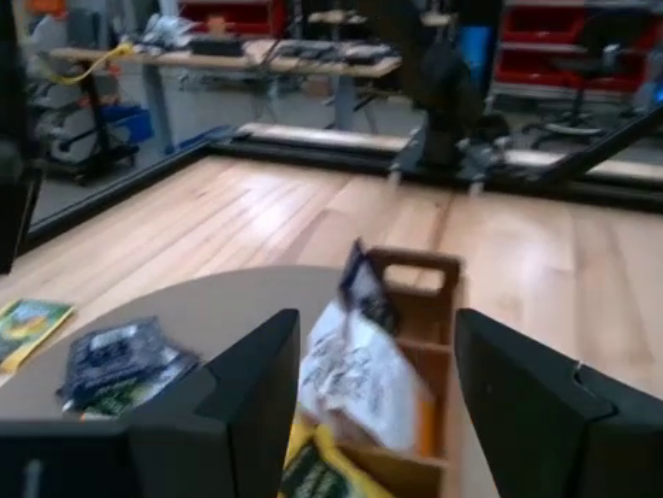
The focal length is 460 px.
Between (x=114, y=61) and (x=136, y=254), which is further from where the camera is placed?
(x=114, y=61)

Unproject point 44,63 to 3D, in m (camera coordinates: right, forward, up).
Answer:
(-1.519, 2.434, 0.983)

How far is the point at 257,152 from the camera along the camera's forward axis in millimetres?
702

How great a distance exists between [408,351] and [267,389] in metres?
0.210

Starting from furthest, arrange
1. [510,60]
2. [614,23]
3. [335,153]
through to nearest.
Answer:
[510,60], [614,23], [335,153]

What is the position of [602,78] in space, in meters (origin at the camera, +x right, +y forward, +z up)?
(1.918, 3.194, 1.202)

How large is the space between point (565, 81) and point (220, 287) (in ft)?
13.130

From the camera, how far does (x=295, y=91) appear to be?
146.49 inches

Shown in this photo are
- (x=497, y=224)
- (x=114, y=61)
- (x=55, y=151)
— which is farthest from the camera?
(x=55, y=151)

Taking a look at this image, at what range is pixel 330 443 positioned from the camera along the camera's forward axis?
0.207 meters

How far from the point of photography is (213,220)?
534 millimetres

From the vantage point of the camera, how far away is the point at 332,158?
67.0 cm

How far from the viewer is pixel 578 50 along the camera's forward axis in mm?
3330

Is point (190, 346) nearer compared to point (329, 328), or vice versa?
point (329, 328)

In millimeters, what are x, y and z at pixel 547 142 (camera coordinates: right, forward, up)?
(1574, 3308, 774)

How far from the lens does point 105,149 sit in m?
2.938

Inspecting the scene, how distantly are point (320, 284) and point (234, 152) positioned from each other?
380mm

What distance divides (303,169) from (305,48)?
161.2 centimetres

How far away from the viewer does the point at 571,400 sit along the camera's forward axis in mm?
62

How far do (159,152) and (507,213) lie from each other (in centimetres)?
275.5

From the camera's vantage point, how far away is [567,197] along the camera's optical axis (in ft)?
1.829

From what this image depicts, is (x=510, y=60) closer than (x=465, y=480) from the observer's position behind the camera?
No

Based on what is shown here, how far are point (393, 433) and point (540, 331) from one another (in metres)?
0.192
